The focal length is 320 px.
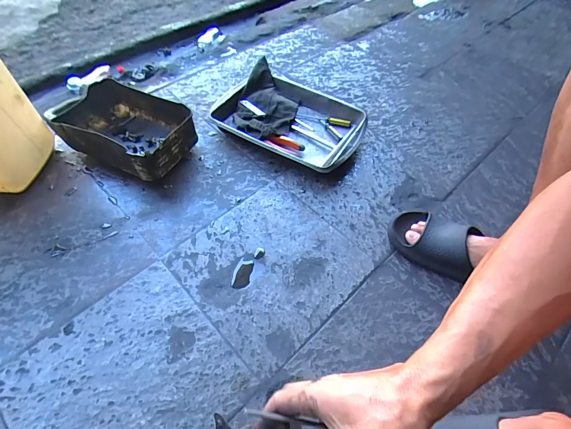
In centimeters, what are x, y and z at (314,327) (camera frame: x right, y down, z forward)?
(4.9, 19.0, 54.7)

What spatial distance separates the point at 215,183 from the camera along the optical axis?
0.720 m

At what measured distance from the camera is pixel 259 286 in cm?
58.4

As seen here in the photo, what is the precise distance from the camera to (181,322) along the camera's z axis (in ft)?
1.790

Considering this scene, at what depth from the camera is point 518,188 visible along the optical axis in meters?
0.724

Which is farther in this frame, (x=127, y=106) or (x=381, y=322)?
(x=127, y=106)

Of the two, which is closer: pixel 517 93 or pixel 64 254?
pixel 64 254

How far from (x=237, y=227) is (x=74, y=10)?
1.288m

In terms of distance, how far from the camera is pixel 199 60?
1.047 metres

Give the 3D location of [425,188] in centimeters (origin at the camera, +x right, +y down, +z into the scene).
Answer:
(31.2, -5.9, 72.5)

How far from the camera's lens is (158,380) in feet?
1.620

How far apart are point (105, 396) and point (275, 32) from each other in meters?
1.123

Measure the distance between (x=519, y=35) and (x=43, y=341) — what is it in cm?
158.1

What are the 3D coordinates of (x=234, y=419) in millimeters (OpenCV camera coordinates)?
(-73, 296, 468)

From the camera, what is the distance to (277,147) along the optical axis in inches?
29.01

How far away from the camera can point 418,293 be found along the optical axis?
1.920ft

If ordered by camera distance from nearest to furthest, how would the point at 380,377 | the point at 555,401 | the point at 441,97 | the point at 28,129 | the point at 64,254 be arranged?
the point at 380,377 → the point at 555,401 → the point at 64,254 → the point at 28,129 → the point at 441,97

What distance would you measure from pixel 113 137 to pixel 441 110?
84.6 centimetres

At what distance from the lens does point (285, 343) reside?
0.532m

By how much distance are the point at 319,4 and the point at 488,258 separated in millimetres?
1335

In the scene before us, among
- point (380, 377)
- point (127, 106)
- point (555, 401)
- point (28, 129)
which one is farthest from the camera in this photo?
point (127, 106)

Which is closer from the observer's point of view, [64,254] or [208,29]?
[64,254]

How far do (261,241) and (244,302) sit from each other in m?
0.125
